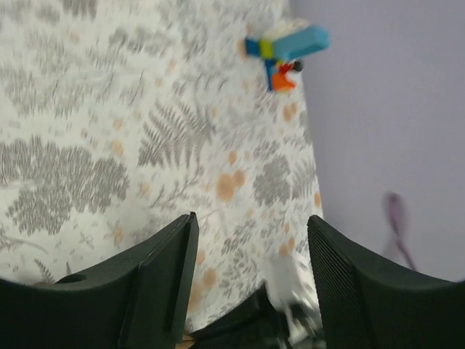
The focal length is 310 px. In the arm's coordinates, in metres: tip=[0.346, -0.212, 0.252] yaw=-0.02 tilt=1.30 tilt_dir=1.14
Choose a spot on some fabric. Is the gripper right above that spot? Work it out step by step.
Fabric: pixel (119, 127)
Spot straight below the gripper: (39, 228)
Offset right in the picture ≈ 0.067 m
Offset up in the picture ≈ 0.117 m
Picture right, in the arm's axes = (cos(yaw), sin(yaw)) = (cos(-0.02), sin(-0.02)) = (1.000, -0.020)
Picture up, in the arm's axes = (-sin(yaw), cos(yaw)) = (0.020, 1.000)
Move = offset right × picture right + offset up × picture up = 0.067 × (1.000, -0.020) + 0.117 × (0.020, 1.000) = (0.069, 0.116) m
Target = tip + move = (0.346, -0.212) + (0.069, 0.116) = (0.415, -0.096) m
Distance to move = √(0.069² + 0.116²) = 0.135 m
Lined up (within 0.02 m)? 0.135 ≥ 0.02, so no
